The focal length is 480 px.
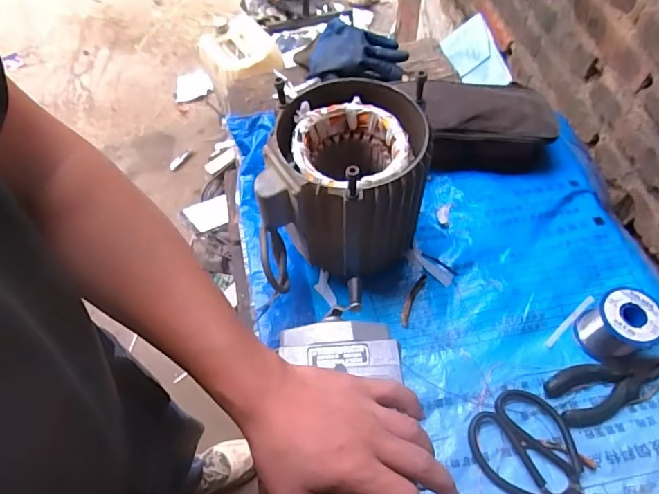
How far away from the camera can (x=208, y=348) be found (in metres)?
0.33

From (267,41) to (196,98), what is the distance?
29.52 inches

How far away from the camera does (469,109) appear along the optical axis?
634 mm

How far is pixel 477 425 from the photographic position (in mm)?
499

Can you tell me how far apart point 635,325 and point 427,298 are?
0.681 ft

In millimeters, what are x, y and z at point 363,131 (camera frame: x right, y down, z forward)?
(37, -129, 538)

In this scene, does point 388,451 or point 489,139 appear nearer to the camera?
point 388,451

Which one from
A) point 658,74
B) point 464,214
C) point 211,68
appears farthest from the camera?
point 211,68

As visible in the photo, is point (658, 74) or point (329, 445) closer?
point (329, 445)

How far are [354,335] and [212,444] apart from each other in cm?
93.9

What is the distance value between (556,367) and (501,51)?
793mm

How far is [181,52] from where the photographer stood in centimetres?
258.0

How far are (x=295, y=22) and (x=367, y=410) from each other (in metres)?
1.83

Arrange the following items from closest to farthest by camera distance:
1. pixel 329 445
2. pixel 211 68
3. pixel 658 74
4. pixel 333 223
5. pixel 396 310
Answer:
pixel 329 445, pixel 333 223, pixel 396 310, pixel 658 74, pixel 211 68

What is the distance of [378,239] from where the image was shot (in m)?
0.51

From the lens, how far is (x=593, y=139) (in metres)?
0.86

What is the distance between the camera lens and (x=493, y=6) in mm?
1073

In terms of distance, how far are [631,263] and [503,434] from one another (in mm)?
273

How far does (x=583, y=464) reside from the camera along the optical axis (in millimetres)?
482

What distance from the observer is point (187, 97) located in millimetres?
2256

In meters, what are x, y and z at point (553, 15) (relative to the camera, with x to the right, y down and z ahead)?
(0.405, -0.420, 0.898)

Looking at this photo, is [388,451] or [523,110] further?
[523,110]
